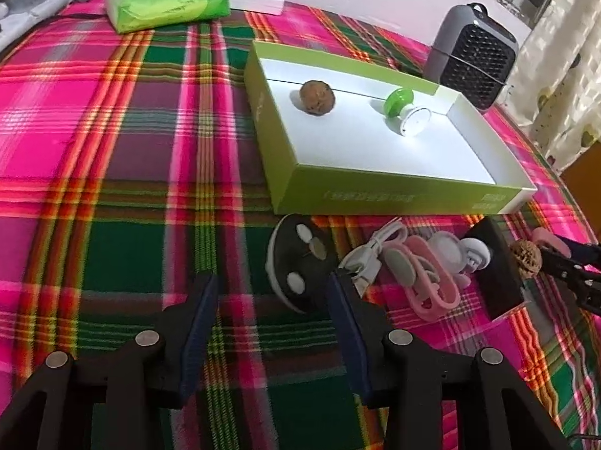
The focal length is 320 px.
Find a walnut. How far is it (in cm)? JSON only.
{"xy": [317, 96], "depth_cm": 21.9}
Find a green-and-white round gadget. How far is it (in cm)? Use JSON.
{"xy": [407, 112], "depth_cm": 23.6}
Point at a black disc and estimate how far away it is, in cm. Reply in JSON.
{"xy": [296, 266], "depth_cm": 12.4}
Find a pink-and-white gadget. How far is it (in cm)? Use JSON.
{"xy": [426, 277], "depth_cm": 13.9}
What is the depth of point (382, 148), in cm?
23.1
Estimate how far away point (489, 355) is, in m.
0.062
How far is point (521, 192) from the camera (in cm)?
19.8
